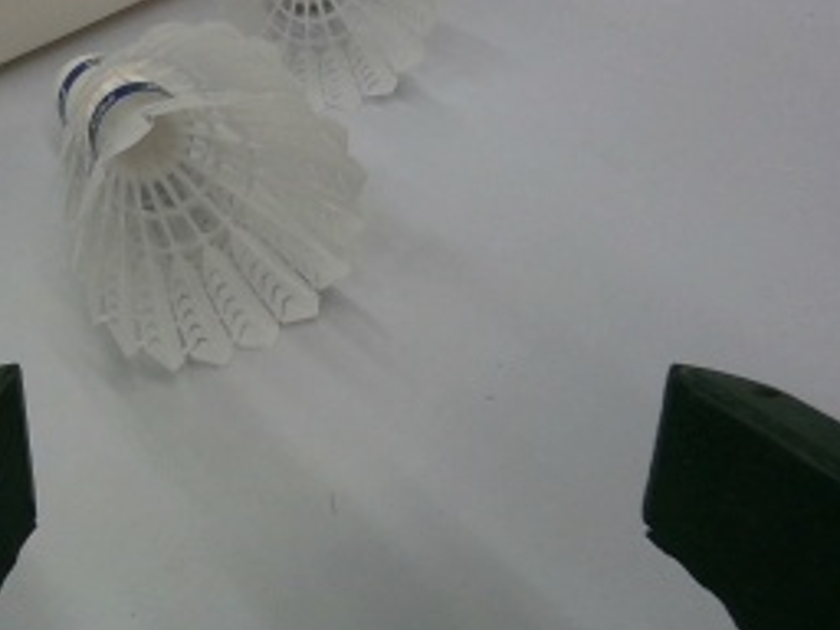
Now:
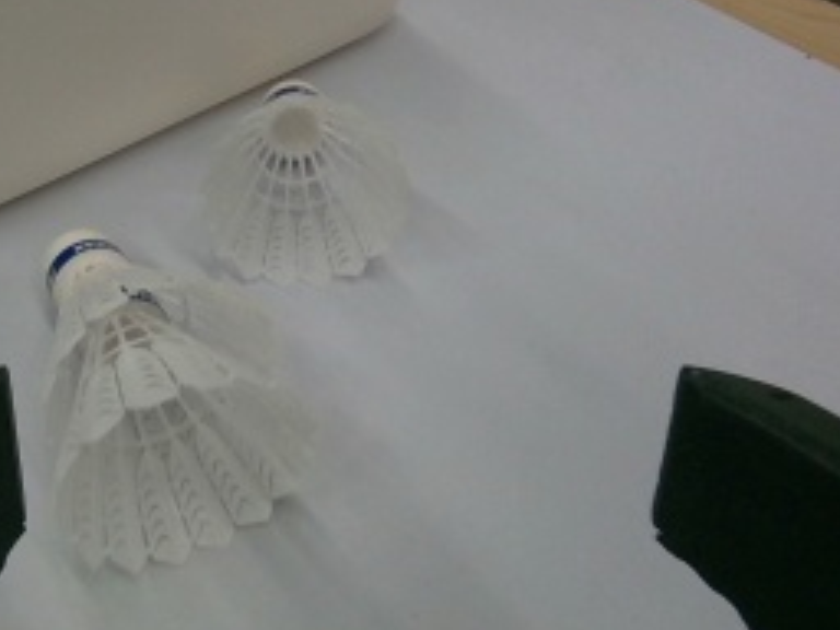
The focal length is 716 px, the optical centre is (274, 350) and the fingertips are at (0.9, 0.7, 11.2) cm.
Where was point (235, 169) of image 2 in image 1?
[253, 14]
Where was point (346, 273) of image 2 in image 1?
[376, 94]
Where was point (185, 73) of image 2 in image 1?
out of view
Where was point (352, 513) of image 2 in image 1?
[407, 307]
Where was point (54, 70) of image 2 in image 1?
out of view
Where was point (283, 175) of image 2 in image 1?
[301, 16]
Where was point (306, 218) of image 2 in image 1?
[329, 51]
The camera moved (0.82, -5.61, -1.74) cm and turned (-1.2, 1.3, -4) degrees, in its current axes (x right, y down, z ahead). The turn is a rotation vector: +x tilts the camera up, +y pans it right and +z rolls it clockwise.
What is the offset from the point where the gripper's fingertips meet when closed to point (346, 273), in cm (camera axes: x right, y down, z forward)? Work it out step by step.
Match in image 1: (376, 94)
Lens distortion: small
Without the rotation = (376, 94) rotated by (1.2, -1.3, 4) degrees = (378, 85)
Disparity in y = 85 - 273 = -188 px
Pixels from centre = 85 - 350 = -265 px
Depth = (focal length · move down - pixels from centre · move ahead) / disparity = (716 · (-5.61) - (-265) · (-1.74)) / (-188) = (-4016.76 - 461.1) / (-188) = -4477.86 / (-188) = 23.8 cm
Right of the camera = (x - centre x) · depth / focal length = (346 - 274) · 23.8 / 716 = 2.4 cm
Down from the camera = (y - centre y) · depth / focal length = (273 - 350) · 23.8 / 716 = -2.6 cm
Offset = (right, down, depth) - fingertips = (2.4, -2.6, 23.8) - (0.9, 0.7, 11.2) = (1.5, -3.3, 12.6) cm
Between the fingers? no
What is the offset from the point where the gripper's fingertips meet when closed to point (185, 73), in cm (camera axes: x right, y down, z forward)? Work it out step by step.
Match in image 1: out of view, so can't triangulate
Depth ≈ 25.6 cm
Right of the camera = (x - centre x) · depth / focal length = (185 - 274) · 25.6 / 716 = -3.2 cm
Down from the camera = (y - centre y) · depth / focal length = (73 - 350) · 25.6 / 716 = -9.9 cm
Offset = (right, down, depth) - fingertips = (-3.2, -9.9, 25.6) - (0.9, 0.7, 11.2) = (-4.1, -10.6, 14.4) cm
Between the fingers? no
